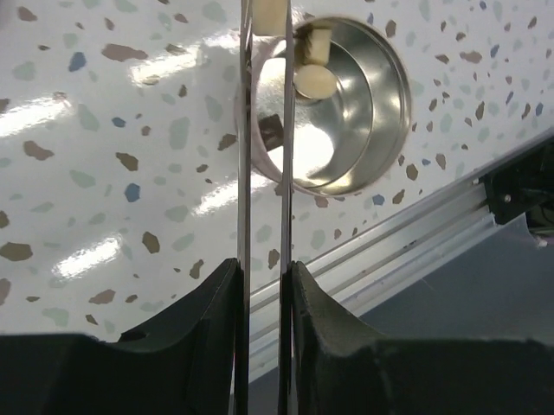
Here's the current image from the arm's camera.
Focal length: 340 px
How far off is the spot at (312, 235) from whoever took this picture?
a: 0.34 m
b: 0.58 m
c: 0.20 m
a

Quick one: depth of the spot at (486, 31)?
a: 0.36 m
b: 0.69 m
a

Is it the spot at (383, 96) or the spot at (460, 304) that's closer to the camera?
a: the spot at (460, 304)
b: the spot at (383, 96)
b

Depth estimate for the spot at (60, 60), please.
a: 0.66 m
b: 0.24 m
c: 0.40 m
b

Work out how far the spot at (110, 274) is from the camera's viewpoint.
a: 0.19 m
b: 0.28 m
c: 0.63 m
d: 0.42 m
b

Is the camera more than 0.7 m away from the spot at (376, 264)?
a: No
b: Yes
a

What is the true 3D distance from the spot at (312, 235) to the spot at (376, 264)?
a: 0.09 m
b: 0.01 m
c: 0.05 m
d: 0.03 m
a

